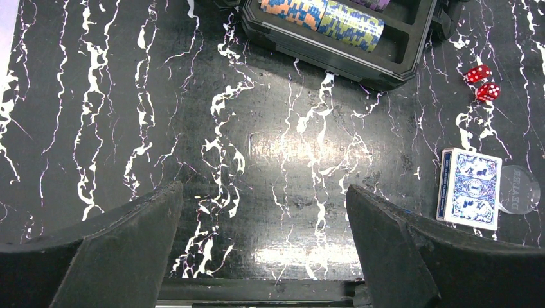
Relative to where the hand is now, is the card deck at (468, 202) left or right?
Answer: right
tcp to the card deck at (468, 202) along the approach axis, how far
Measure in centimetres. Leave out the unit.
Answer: 8.8
